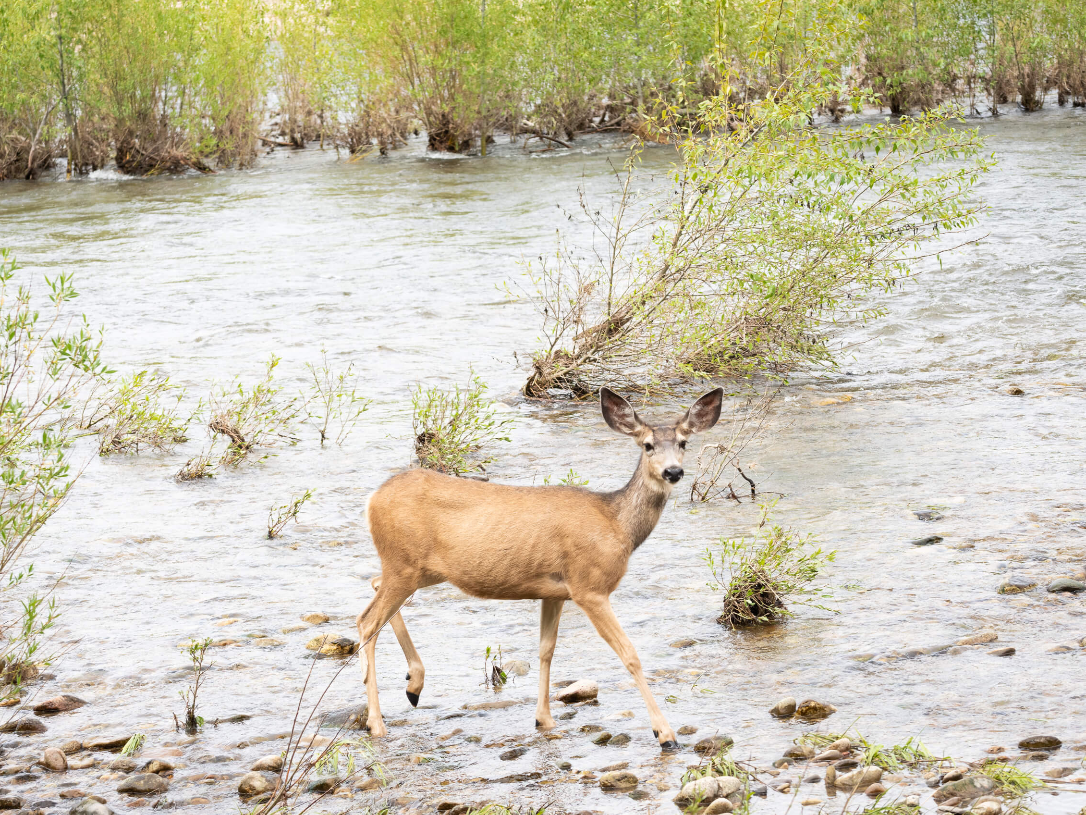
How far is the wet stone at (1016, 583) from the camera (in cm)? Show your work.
Opposite edges: (996, 588), (1036, 582)
Physical size: about 22.3 cm
Apparent size = sqrt((1036 - 996)^2 + (588 - 582)^2) = 40 px
Focal length: about 2540 px
Depth = focal length * physical size / apparent size = 2540 * 22.3 / 40 = 1416.0 cm
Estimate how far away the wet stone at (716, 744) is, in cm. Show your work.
Opposite edges: (693, 750), (733, 740)
Physical size: about 17.4 cm
Apparent size = sqrt((733 - 693)^2 + (750 - 740)^2) = 41 px
Depth = focal length * physical size / apparent size = 2540 * 17.4 / 41 = 1078.0 cm
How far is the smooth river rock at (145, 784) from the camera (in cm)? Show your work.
Opposite edges: (117, 786), (168, 783)
Physical size: about 20.8 cm
Apparent size = sqrt((168 - 117)^2 + (786 - 783)^2) = 51 px
Depth = focal length * physical size / apparent size = 2540 * 20.8 / 51 = 1035.9 cm
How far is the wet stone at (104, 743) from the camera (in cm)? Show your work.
Opposite edges: (83, 746), (127, 742)
Physical size: about 19.5 cm
Apparent size = sqrt((127 - 83)^2 + (746 - 742)^2) = 44 px
Depth = focal length * physical size / apparent size = 2540 * 19.5 / 44 = 1125.7 cm
